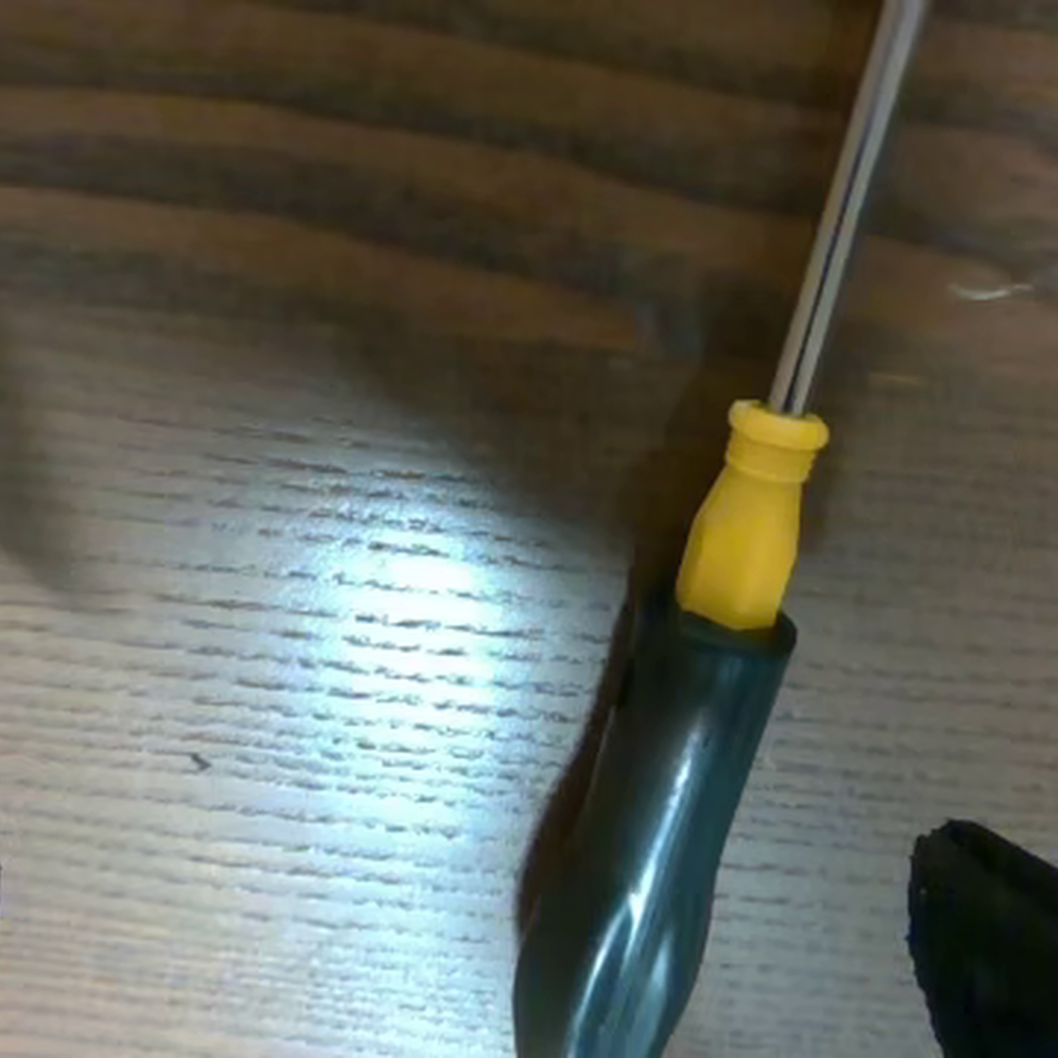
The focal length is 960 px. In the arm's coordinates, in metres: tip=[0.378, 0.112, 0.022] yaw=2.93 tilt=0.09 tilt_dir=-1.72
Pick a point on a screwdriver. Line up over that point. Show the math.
Screwdriver: pixel (612, 944)
Going straight down, the gripper lands at: (449, 696)
Offset right in the picture ≈ 0.021 m
Offset up in the picture ≈ -0.025 m
Picture right, in the arm's axes = (cos(yaw), sin(yaw)) = (cos(2.93), sin(2.93)) = (-0.978, 0.210)
Picture up, in the arm's axes = (-sin(yaw), cos(yaw)) = (-0.210, -0.978)
Move = offset right * picture right + offset up * picture up = 0.021 * (-0.978, 0.210) + (-0.025) * (-0.210, -0.978) = (-0.015, 0.029) m
Goal = tip + move = (0.378, 0.112) + (-0.015, 0.029) = (0.363, 0.141) m
Length of the move = sqrt((-0.015)^2 + 0.029^2) = 0.033 m
Already lined up (within 0.02 m)? 0.033 >= 0.02, so no
